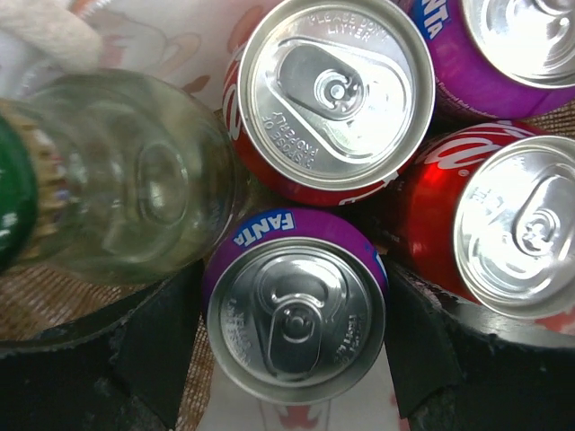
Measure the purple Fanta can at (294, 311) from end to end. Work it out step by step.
Physical size ≈ 5.8 cm
Endpoints: (294, 208), (294, 403)
Apparent size = 403 − 208 = 195 px
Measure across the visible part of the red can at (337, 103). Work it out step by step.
Physical size ≈ 6.0 cm
Endpoints: (223, 103), (433, 103)
Apparent size = 433 − 223 = 210 px
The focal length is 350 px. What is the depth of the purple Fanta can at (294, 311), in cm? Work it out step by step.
Distance = focal length × physical size / apparent size = 350 × 5.8 / 195 = 10.4 cm
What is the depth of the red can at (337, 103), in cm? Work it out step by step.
Distance = focal length × physical size / apparent size = 350 × 6.0 / 210 = 10.0 cm
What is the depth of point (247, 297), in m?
0.100
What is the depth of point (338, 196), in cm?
10.3
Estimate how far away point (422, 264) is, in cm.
11.2
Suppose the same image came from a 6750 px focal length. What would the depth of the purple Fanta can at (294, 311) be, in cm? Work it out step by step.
Distance = focal length × physical size / apparent size = 6750 × 5.8 / 195 = 200.8 cm
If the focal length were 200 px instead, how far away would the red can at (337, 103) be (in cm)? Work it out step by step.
Distance = focal length × physical size / apparent size = 200 × 6.0 / 210 = 5.7 cm
